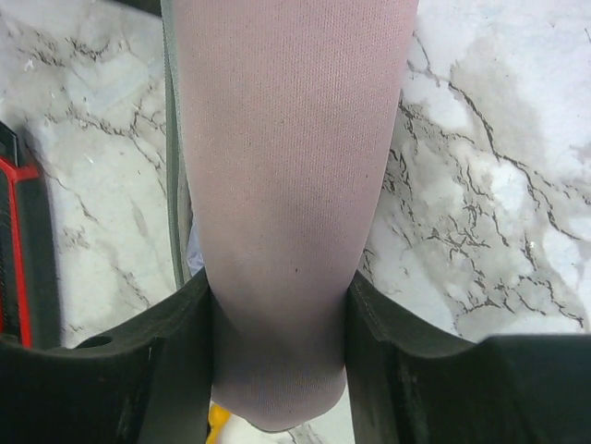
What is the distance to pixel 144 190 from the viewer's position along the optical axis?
0.585 ft

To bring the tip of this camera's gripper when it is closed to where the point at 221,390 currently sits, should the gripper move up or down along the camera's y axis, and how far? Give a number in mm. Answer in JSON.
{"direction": "down", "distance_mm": 37}

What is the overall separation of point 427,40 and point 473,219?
0.250 ft

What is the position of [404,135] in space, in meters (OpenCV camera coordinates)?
(0.045, -0.037, 0.152)

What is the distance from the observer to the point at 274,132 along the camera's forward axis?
9.0 cm

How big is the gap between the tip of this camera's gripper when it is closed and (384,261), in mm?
50

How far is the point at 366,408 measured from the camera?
0.085 metres

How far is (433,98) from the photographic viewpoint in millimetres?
146

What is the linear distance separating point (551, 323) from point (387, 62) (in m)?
0.147

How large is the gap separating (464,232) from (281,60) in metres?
0.116

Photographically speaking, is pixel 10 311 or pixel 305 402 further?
pixel 10 311

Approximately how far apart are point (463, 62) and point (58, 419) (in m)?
0.161

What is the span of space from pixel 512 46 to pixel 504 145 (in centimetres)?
3.7

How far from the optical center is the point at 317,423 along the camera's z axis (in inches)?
7.91

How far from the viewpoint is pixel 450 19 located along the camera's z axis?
138mm

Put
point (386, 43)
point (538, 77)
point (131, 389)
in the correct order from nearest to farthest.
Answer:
point (131, 389)
point (386, 43)
point (538, 77)

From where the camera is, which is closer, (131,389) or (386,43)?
(131,389)

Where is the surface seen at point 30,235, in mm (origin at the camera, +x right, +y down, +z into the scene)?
(-135, 6, 181)

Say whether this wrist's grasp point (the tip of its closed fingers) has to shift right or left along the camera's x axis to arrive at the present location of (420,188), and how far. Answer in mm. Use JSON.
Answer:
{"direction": "right", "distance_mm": 59}

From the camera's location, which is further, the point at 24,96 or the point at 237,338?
the point at 24,96

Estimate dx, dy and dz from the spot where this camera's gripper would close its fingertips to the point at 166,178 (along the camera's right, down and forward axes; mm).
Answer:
(-57, -41, 25)

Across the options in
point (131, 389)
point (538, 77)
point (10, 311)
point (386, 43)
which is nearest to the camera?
point (131, 389)

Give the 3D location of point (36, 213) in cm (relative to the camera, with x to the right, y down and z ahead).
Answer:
(-13.3, -0.5, 18.2)

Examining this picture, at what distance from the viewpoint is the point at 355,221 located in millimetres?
104

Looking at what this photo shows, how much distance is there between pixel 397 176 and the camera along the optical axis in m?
0.157

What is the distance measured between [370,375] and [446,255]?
0.100 metres

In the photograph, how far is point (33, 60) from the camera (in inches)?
6.65
